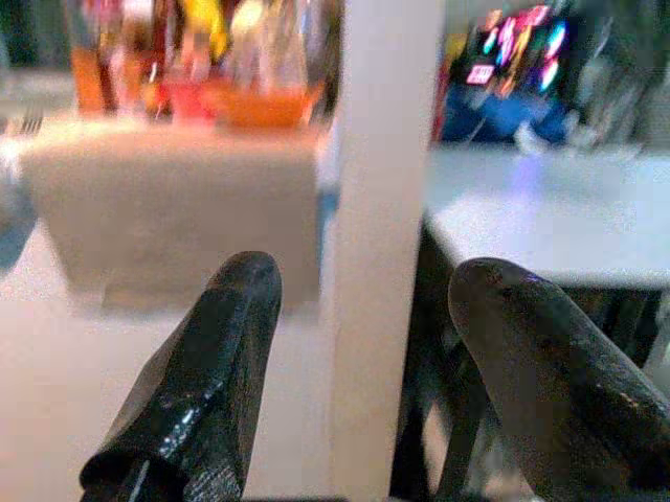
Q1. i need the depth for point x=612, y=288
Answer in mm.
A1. 409 mm.

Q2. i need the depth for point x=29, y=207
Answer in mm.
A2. 502 mm.

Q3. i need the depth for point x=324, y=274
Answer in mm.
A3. 523 mm.

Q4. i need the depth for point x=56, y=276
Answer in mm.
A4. 548 mm.

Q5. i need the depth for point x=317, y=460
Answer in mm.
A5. 676 mm.

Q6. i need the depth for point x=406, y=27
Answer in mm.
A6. 405 mm.

